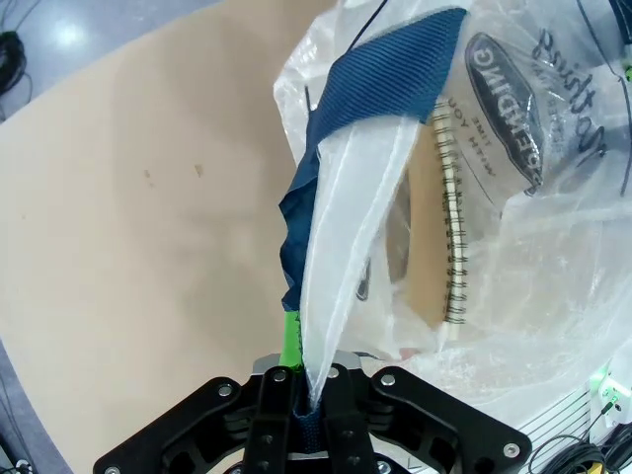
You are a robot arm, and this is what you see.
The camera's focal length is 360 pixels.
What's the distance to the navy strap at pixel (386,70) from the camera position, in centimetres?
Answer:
9.9 cm
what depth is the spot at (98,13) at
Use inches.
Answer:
42.5 in
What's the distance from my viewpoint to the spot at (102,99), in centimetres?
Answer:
34.4 cm
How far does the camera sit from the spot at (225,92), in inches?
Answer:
13.9 in
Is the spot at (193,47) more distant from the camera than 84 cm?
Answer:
No
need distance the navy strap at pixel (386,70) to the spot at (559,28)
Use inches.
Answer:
8.1 in
